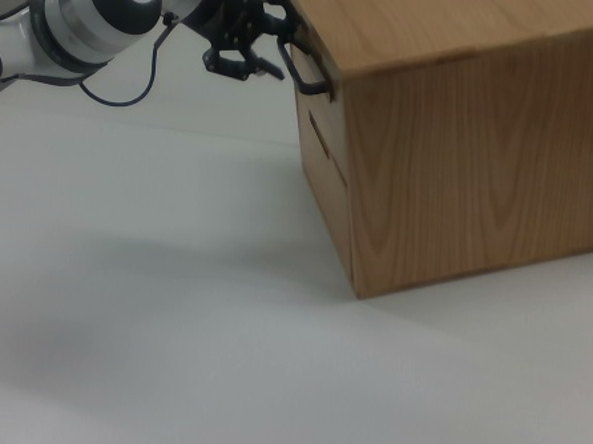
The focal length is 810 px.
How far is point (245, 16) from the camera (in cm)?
96.0
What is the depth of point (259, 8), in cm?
95.7
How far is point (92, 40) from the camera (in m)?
0.81
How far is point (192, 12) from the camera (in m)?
0.93
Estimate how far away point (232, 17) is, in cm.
92.9
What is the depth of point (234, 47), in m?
0.98
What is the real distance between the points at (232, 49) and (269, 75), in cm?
6.6
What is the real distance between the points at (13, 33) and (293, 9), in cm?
33.1
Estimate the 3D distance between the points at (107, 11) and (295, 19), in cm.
28.0
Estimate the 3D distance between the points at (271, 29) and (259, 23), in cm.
2.0
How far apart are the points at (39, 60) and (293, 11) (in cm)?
31.1
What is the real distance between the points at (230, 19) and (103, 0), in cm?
19.4
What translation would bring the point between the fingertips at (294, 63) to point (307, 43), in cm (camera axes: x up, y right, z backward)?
2.1, 1.5, 2.4
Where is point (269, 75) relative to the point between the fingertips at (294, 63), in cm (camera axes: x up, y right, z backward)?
-1.7, -3.3, 1.0
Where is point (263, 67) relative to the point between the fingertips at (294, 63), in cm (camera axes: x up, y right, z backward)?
-0.8, -4.0, 1.8
